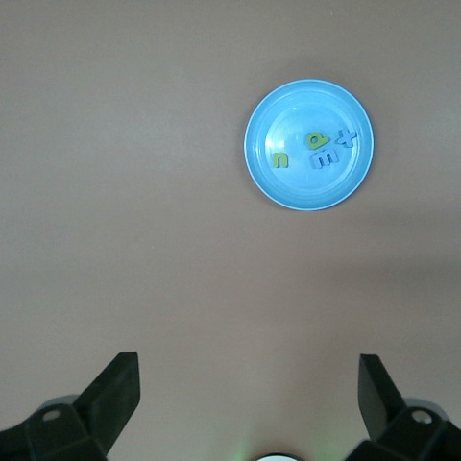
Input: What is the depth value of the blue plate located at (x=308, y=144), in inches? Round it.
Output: about 23 in
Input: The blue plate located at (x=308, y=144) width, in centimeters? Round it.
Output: about 20 cm
